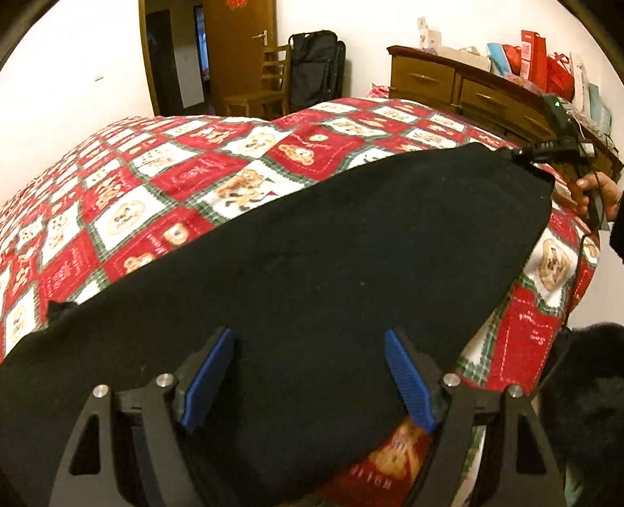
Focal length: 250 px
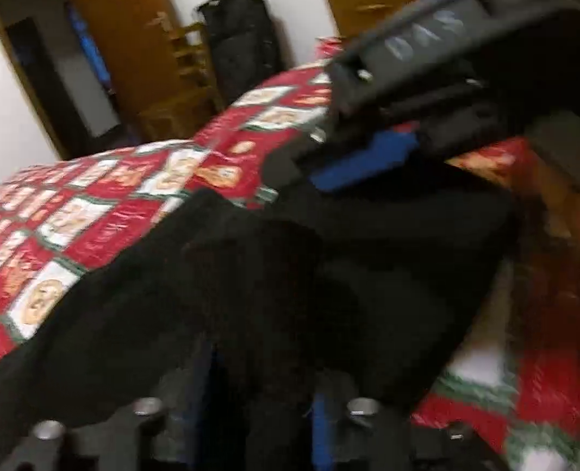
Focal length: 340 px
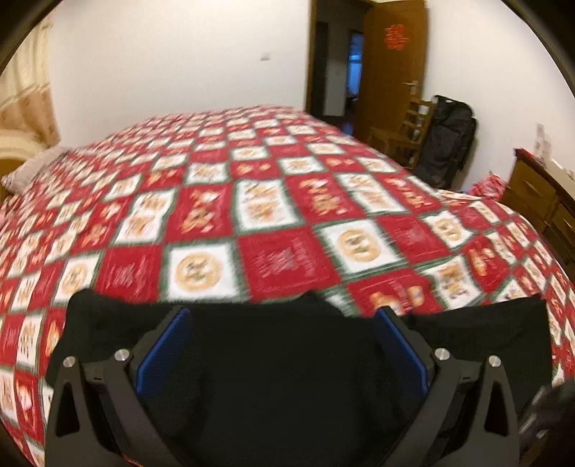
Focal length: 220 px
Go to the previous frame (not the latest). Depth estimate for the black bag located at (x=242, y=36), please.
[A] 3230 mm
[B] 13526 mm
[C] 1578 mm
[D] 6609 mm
[C] 1578 mm
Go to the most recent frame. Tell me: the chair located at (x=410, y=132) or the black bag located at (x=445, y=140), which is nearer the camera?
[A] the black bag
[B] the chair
[A] the black bag
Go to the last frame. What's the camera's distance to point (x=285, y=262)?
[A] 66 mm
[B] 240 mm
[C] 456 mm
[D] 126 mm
[B] 240 mm
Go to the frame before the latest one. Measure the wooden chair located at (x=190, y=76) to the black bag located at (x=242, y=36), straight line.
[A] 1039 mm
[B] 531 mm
[B] 531 mm
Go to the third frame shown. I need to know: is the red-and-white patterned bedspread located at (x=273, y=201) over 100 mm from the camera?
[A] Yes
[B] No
[A] Yes
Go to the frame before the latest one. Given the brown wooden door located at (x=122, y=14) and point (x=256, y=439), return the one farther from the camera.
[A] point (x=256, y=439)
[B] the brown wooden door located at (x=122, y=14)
[B] the brown wooden door located at (x=122, y=14)
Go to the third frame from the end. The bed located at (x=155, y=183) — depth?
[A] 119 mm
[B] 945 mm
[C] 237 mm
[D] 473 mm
[C] 237 mm
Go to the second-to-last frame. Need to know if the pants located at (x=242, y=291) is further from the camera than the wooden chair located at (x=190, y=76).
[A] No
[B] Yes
[A] No
